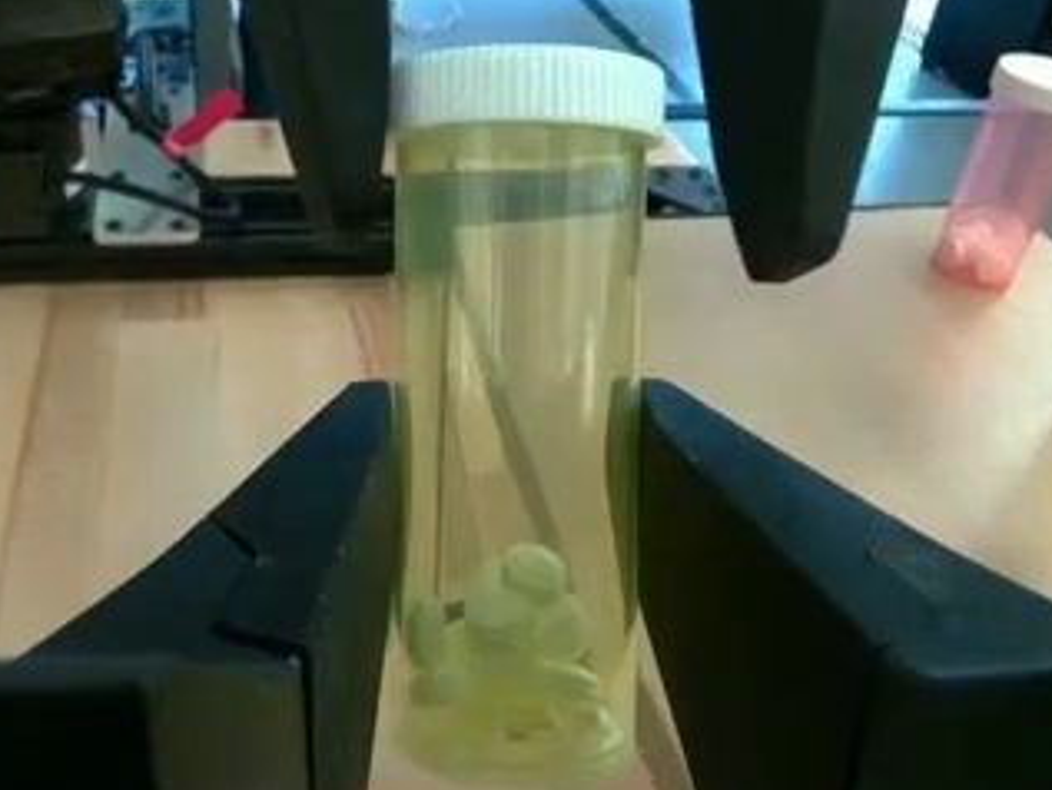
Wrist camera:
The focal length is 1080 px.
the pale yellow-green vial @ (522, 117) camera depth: 3.6 in.
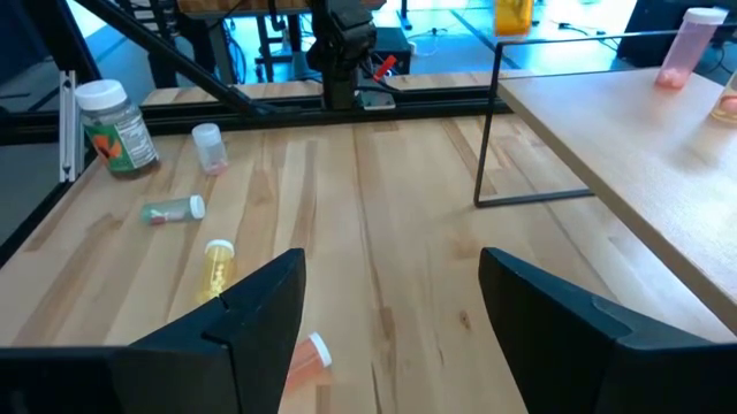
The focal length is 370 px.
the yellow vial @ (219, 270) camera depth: 13.7 in.
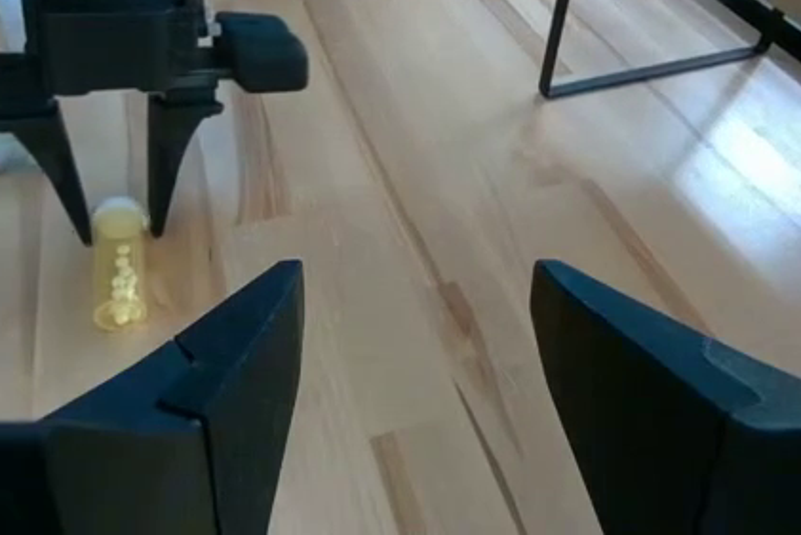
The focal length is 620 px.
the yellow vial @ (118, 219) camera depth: 12.0 in.
